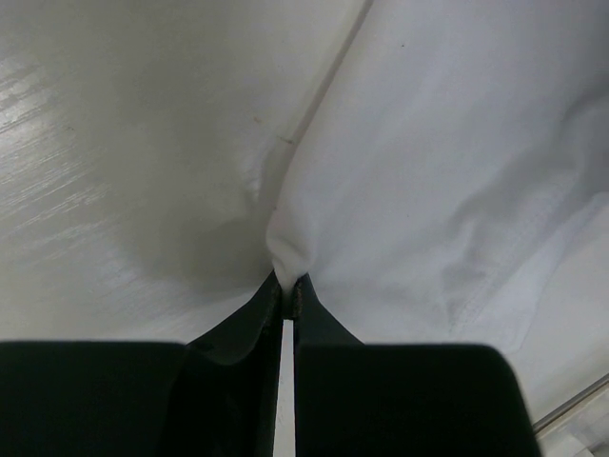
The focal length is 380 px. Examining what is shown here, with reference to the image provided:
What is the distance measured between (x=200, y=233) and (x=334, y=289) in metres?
0.06

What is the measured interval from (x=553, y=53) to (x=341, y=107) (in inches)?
3.42

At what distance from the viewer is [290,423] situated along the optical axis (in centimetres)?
5.7

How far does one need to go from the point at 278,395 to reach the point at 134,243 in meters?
0.09

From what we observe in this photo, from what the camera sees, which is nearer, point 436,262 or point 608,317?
point 436,262

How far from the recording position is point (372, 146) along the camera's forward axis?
127mm

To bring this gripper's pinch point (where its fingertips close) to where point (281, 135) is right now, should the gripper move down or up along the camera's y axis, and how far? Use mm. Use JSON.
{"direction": "up", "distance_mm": 47}

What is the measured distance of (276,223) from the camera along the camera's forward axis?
132 mm

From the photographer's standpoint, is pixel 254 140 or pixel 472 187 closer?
pixel 254 140

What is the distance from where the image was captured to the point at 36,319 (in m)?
0.12

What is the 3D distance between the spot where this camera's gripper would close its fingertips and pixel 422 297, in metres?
0.07

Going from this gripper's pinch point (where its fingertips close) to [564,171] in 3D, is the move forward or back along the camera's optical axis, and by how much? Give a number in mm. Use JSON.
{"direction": "forward", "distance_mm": 23}

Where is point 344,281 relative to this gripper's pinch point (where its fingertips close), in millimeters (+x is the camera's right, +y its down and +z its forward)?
(23, 4, 5)

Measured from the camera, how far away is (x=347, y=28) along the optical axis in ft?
0.35

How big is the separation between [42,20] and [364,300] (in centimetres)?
14.3

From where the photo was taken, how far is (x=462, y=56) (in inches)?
4.84

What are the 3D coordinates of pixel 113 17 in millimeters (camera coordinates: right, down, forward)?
(-45, -51, 88)

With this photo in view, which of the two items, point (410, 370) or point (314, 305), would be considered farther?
point (314, 305)

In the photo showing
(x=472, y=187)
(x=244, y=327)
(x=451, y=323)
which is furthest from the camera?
(x=451, y=323)

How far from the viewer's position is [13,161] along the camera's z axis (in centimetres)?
9.5

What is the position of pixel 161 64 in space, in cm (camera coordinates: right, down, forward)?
(-3.7, -4.4, 9.6)

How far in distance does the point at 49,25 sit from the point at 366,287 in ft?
0.45

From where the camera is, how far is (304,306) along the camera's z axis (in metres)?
0.10

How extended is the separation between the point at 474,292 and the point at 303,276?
109 mm

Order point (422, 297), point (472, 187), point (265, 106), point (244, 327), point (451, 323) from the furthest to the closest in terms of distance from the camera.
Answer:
point (451, 323), point (422, 297), point (472, 187), point (265, 106), point (244, 327)

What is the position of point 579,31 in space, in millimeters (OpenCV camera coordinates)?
(101, -73, 136)

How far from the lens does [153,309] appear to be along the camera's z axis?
13.5cm
